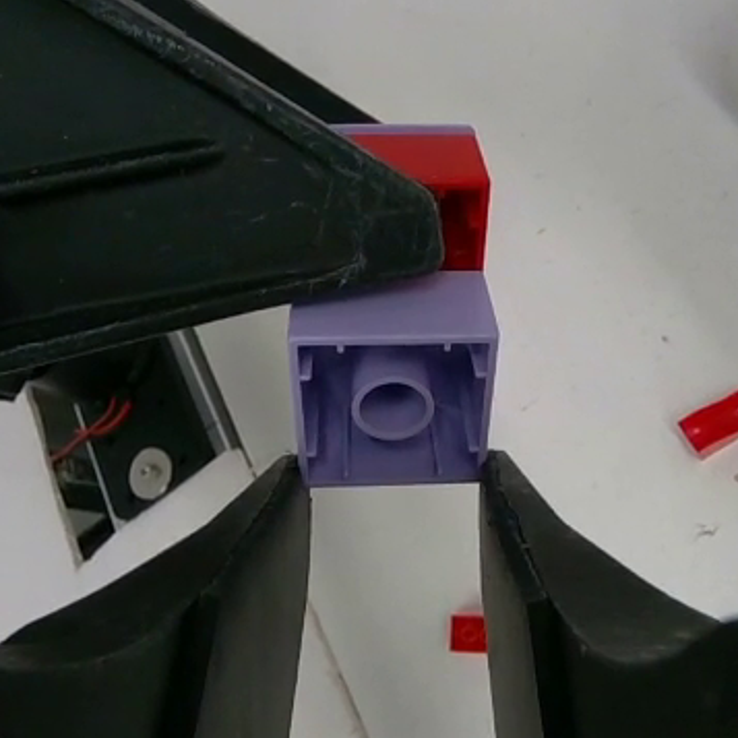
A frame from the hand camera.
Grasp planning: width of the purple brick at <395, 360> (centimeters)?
roughly 3.1 centimeters
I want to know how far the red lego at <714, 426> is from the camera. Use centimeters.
roughly 34.4 centimeters
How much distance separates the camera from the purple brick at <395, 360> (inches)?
roughly 5.1 inches
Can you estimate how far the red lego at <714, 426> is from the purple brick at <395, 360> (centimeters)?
roughly 25.0 centimeters
